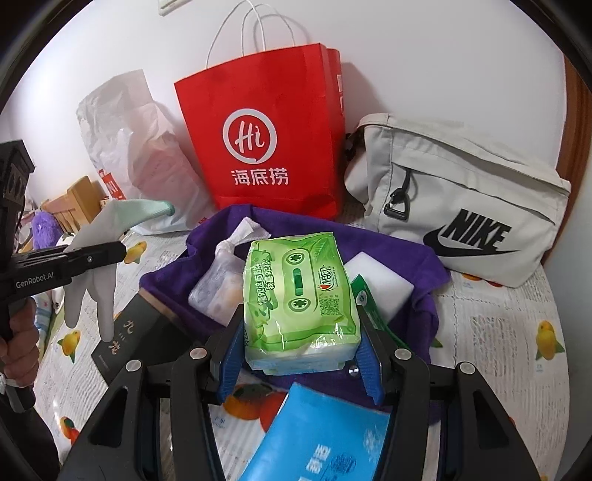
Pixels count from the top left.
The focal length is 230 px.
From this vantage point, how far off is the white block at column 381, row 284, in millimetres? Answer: 234 mm
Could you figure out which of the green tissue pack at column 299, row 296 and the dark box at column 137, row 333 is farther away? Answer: the dark box
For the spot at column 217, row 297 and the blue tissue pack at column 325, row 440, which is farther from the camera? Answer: the spot at column 217, row 297
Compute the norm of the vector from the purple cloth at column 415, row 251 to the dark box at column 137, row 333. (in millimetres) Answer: 338 mm
